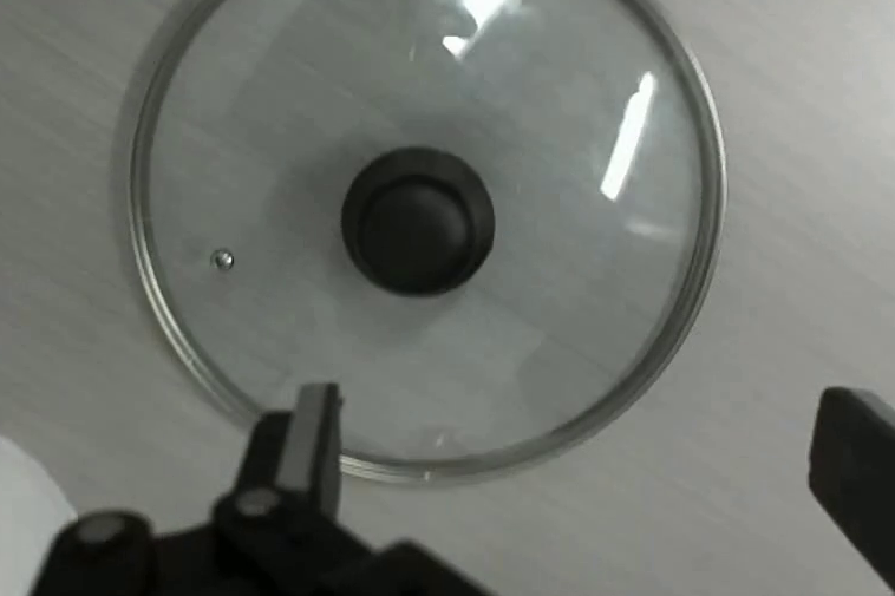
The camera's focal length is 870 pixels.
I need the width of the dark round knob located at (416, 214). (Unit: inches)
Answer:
roughly 2.3 inches
